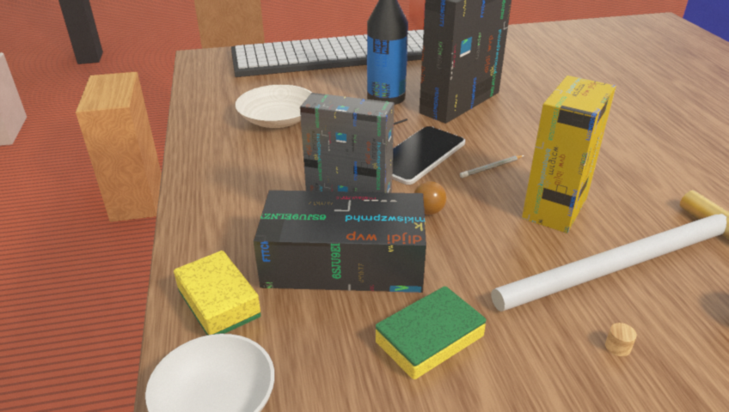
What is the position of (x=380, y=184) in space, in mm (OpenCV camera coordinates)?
(18, -24, 701)

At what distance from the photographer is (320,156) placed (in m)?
0.702

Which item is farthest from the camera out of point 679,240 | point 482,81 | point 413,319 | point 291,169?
point 482,81

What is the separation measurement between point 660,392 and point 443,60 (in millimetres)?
564

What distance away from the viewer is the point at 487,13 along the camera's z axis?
0.941 metres

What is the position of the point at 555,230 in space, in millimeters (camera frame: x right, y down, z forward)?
(238, 31, 753)

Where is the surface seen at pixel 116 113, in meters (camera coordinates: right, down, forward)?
(-0.763, -0.284, 1.859)

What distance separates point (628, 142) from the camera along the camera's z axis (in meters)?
0.932

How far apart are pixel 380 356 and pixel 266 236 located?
6.76 inches

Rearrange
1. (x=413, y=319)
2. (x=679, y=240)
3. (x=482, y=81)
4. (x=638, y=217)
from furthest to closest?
(x=482, y=81)
(x=638, y=217)
(x=679, y=240)
(x=413, y=319)

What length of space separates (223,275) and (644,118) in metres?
0.738

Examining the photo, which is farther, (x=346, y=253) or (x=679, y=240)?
(x=679, y=240)

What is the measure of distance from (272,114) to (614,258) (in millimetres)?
582

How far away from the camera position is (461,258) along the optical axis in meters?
0.710

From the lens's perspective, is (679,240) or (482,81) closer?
(679,240)

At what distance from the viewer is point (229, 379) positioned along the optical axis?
56.5 centimetres

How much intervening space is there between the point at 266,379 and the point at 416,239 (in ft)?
0.678

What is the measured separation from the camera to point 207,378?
566mm

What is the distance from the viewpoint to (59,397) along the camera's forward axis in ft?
4.905

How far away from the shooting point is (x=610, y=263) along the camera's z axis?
0.670 m

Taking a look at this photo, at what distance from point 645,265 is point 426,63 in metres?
0.449

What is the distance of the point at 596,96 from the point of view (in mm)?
691

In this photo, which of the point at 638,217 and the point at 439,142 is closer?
the point at 638,217
